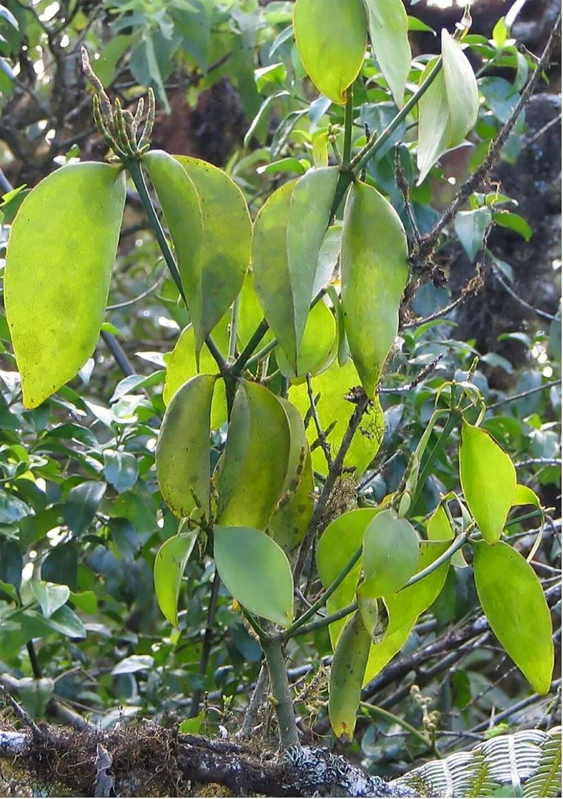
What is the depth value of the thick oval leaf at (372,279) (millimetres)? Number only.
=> 584
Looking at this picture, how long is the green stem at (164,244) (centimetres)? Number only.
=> 9.3
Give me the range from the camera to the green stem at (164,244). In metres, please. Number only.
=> 0.588
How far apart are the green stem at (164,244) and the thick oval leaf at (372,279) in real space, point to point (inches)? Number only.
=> 3.4
